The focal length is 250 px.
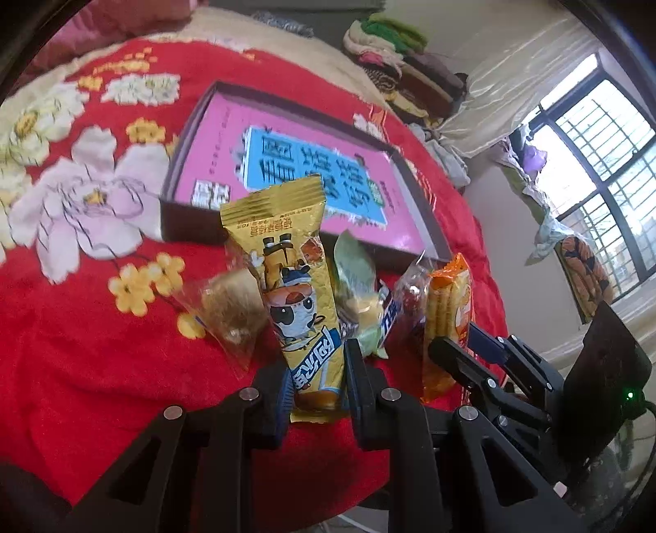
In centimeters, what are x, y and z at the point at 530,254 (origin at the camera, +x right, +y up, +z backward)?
(134.1, 16.9, -122.8)

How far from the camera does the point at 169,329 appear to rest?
124 millimetres

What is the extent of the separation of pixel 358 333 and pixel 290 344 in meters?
0.09

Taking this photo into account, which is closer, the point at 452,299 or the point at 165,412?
the point at 165,412

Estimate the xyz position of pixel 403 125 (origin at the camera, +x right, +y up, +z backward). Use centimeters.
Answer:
(23.9, 46.3, -62.3)

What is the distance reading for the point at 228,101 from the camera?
24.5 cm

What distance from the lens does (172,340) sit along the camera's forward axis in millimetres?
122

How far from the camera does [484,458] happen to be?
4.5 cm

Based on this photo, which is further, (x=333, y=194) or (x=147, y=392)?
(x=333, y=194)

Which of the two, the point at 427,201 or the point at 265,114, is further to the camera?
the point at 427,201

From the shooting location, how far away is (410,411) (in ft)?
0.23

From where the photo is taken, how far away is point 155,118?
171 mm

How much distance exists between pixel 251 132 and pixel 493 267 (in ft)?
5.75

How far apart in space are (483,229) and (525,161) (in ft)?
2.96

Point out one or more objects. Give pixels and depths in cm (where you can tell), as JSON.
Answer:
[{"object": "clear-wrapped golden pastry", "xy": [232, 312]}, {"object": "red floral blanket", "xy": [82, 369]}, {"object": "pale green wrapped sweet", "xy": [357, 287], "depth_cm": 19.1}, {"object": "red-and-clear wrapped snack", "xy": [410, 295]}, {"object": "yellow panda-print packet", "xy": [293, 304], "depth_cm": 8.9}]

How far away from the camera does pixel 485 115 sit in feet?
3.89

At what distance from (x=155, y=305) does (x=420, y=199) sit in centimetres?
34.3

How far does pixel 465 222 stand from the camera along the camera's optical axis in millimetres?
445
